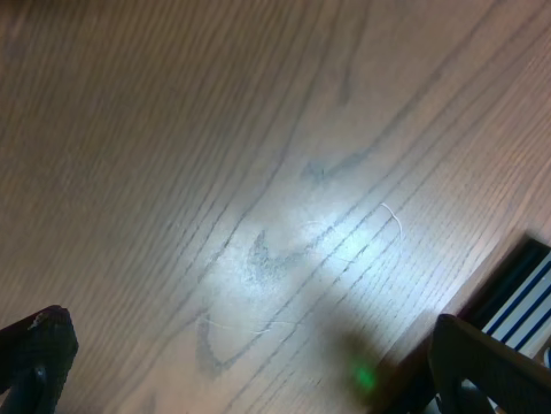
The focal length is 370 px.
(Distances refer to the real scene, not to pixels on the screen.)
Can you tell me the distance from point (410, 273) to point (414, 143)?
0.340 ft

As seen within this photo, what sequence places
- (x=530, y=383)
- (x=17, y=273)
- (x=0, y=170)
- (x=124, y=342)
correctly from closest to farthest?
(x=530, y=383), (x=0, y=170), (x=17, y=273), (x=124, y=342)

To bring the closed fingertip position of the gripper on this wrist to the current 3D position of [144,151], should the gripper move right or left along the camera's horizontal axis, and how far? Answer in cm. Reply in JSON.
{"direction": "left", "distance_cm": 7.1}

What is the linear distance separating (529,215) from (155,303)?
29.8cm

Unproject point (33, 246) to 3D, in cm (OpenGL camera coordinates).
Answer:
(-15.0, -2.5, -21.9)

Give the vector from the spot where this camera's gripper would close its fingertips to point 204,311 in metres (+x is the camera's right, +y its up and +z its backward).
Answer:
(-0.043, -0.040, -0.170)

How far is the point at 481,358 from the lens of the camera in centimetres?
7.7

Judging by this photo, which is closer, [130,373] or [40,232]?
[40,232]

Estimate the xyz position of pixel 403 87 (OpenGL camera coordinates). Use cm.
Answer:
(8.2, 7.7, -24.6)

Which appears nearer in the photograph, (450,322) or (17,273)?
(450,322)

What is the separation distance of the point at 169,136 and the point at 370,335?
225mm

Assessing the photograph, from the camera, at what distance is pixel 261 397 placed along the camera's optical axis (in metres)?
0.307

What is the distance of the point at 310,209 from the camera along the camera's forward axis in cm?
25.9

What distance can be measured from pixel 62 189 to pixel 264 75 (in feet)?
0.453

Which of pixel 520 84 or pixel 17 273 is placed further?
pixel 520 84

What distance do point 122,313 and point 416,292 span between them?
0.227 metres

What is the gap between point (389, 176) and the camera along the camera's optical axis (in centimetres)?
26.6

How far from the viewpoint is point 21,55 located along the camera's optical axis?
184 millimetres

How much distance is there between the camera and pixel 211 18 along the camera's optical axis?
7.99 inches

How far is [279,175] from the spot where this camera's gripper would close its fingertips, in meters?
0.160

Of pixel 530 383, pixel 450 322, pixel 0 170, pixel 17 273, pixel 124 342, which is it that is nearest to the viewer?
pixel 530 383

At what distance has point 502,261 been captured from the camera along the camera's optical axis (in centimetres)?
32.2

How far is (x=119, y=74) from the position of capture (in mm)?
200

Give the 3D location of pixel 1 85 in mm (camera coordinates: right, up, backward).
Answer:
(-146, 65, -186)

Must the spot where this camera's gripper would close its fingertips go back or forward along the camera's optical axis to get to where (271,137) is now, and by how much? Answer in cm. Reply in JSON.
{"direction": "forward", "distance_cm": 14.0}

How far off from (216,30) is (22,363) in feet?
0.617

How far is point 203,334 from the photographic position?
0.271 meters
